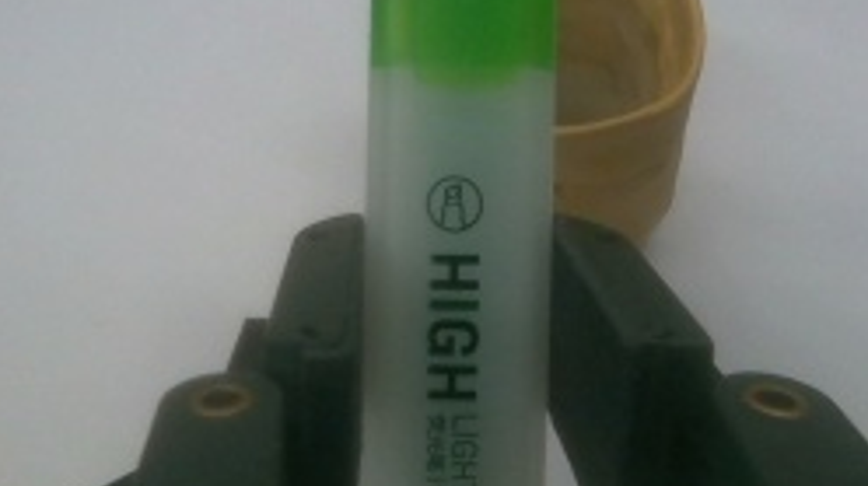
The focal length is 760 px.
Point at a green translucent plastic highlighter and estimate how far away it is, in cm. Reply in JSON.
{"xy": [460, 201], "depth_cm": 8.4}
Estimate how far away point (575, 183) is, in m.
0.174
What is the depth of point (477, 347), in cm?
8.5
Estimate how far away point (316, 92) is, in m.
0.281
